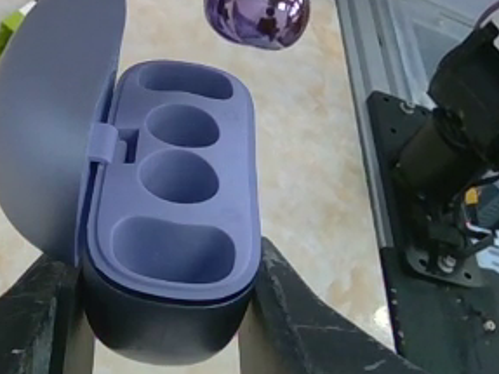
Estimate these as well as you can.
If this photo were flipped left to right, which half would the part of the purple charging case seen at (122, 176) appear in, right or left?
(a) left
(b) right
b
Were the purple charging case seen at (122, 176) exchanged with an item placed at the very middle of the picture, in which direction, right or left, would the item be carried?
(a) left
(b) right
a
